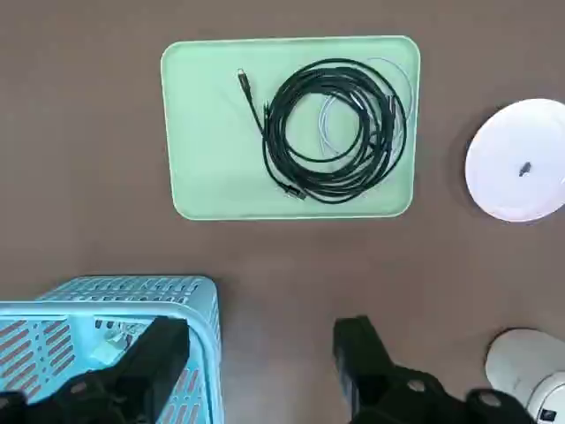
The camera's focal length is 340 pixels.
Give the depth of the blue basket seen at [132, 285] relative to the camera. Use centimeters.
52.4 cm
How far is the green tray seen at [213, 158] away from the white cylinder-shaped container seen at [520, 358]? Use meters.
0.573 m
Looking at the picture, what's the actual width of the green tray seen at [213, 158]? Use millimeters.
270 mm
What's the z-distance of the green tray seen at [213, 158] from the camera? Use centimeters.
53.4 cm
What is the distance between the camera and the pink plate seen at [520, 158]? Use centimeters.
52.3 cm
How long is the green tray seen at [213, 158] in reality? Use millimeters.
383 mm
